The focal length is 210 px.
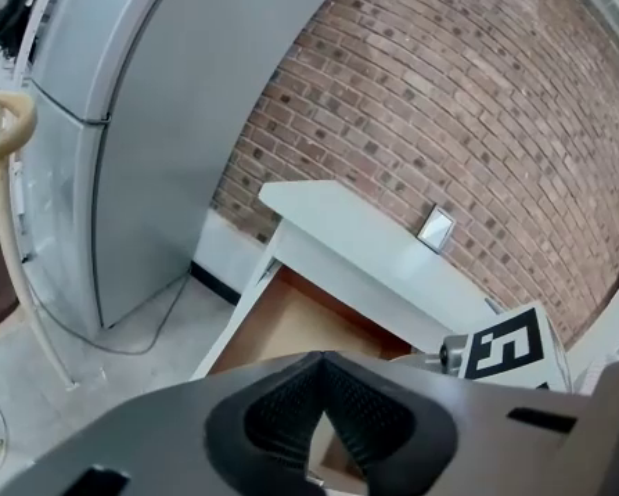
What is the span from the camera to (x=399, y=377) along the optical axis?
7.4 centimetres

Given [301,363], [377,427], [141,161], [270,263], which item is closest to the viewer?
[377,427]

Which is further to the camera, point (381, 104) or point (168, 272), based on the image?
point (168, 272)

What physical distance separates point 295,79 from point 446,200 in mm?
718

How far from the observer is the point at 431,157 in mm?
650

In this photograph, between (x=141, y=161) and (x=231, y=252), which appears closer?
(x=141, y=161)

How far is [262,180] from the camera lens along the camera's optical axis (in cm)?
81.6

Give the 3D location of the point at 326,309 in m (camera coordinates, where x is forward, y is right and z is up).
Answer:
(0.431, 0.035, -0.131)

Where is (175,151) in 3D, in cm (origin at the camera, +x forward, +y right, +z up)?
(47.8, -35.6, 25.4)

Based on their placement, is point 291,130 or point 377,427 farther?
point 291,130

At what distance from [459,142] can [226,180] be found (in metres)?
0.92

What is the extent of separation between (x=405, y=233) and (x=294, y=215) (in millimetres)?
575

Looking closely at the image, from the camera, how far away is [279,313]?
39.4 centimetres

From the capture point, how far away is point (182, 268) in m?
0.89

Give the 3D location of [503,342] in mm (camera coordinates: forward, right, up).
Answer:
(100, 128, -63)

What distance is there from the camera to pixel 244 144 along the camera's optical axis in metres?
0.78

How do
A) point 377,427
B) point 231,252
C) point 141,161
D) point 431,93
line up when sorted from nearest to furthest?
point 377,427, point 141,161, point 431,93, point 231,252

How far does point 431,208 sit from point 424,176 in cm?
12.3

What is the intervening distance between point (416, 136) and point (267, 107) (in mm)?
557

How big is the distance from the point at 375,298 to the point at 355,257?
10.6cm

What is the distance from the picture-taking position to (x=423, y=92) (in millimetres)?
579

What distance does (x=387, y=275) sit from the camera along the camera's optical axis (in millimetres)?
197

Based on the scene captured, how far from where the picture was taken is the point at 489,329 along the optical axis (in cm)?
12.1
